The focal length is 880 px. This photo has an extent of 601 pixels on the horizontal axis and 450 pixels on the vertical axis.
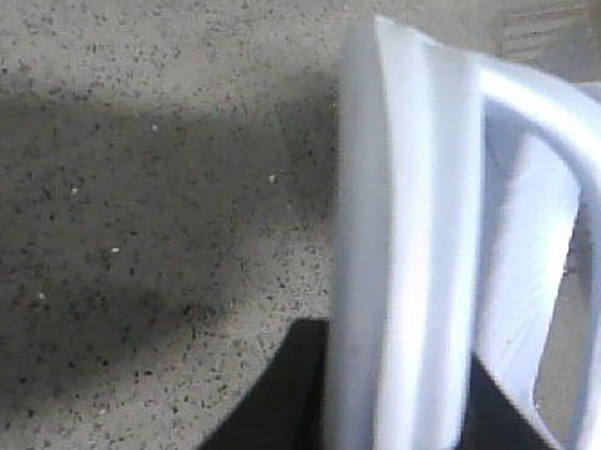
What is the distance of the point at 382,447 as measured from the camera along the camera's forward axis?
0.09m

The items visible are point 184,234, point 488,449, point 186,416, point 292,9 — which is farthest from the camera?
point 292,9

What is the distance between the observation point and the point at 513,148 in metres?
0.16

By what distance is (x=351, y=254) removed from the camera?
0.312ft

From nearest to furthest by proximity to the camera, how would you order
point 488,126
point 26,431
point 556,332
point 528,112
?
point 528,112
point 488,126
point 556,332
point 26,431

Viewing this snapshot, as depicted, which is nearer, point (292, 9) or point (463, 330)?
point (463, 330)

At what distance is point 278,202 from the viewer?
1.355 feet

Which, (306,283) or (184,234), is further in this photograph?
(306,283)

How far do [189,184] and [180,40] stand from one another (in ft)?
0.22

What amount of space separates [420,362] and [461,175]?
21 millimetres

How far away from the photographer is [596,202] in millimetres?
136

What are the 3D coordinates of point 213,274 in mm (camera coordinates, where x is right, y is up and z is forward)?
(-35, -20, 367)

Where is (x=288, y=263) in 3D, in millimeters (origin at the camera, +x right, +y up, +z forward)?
(-5, -18, 408)

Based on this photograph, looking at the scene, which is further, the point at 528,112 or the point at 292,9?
the point at 292,9

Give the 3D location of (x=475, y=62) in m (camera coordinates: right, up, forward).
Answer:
(0.023, 0.021, 0.112)

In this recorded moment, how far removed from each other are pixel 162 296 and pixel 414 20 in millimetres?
314

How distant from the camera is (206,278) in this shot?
364mm

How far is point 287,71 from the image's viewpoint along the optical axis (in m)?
0.45

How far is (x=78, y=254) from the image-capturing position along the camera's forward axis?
0.32 meters

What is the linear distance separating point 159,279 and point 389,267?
0.26m

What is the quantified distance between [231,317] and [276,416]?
28.3 cm

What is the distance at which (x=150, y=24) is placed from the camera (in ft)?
1.23

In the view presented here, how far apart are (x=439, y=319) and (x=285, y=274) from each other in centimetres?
31.5
